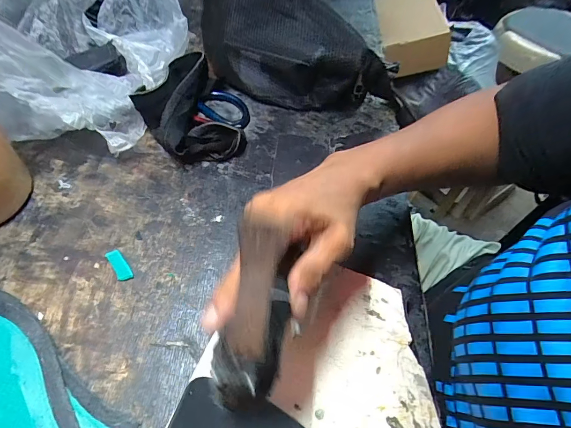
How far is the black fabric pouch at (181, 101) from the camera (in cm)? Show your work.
Opposite edges: (175, 59), (227, 160)
Actual size ≈ 14.1 cm
Size in the image = √((227 - 175)² + (160 - 59)²) = 114 px
Focal length ≈ 350 px
Distance from the camera = focal length × actual size / size in the image = 350 × 14.1 / 114 = 43.3 cm
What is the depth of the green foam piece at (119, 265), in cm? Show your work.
Opposite edges: (111, 250), (127, 280)
Actual size ≈ 3.3 cm
Size in the image = √((127 - 111)² + (280 - 250)²) = 34 px
Distance from the camera = focal length × actual size / size in the image = 350 × 3.3 / 34 = 34.0 cm
